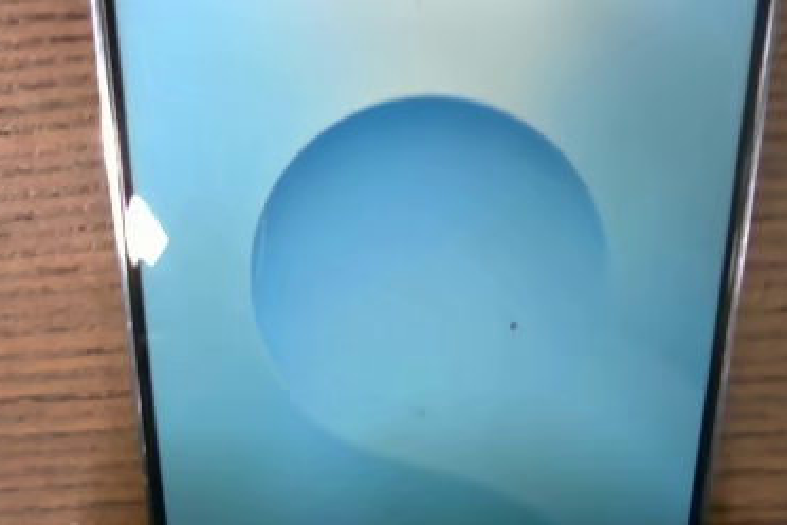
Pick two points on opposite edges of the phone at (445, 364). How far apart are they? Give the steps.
Physical span: about 7.6 cm
Opposite edges: (136, 364), (724, 364)
Span in pixels = 724 - 136 = 588 px
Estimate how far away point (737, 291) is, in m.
0.09
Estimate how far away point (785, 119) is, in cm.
8.3
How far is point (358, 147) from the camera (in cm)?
7.9
